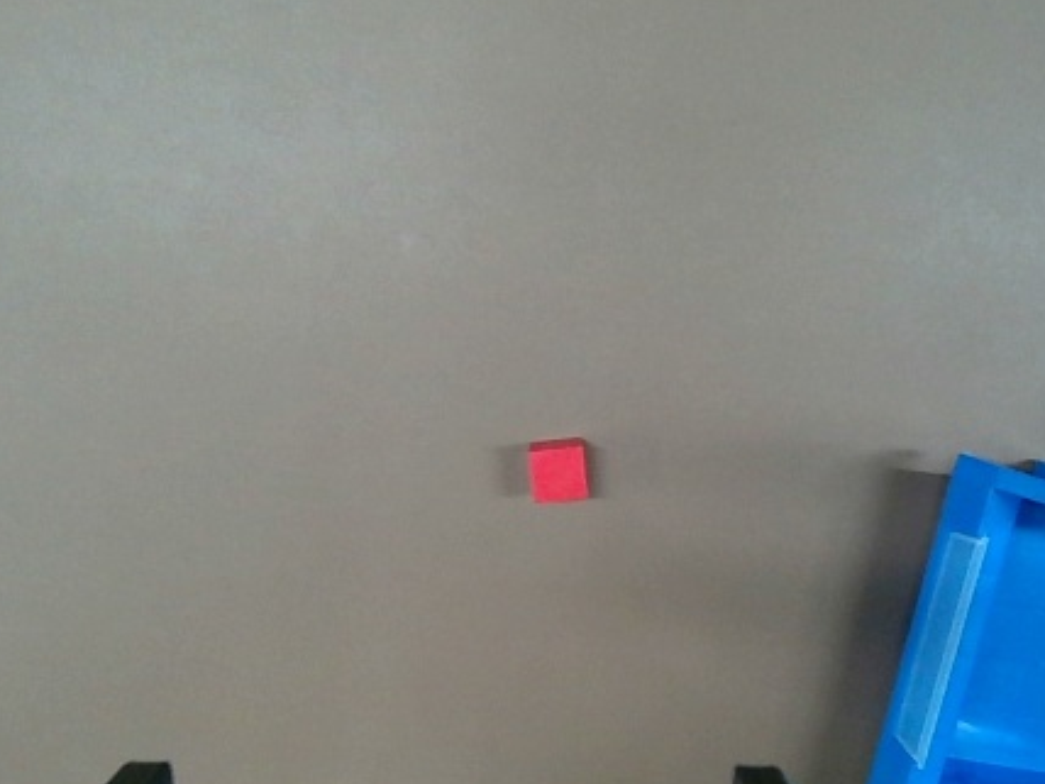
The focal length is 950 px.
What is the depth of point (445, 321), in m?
0.631
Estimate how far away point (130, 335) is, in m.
0.640
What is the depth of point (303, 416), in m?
0.647
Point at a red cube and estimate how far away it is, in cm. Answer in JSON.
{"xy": [560, 460], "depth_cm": 61.4}
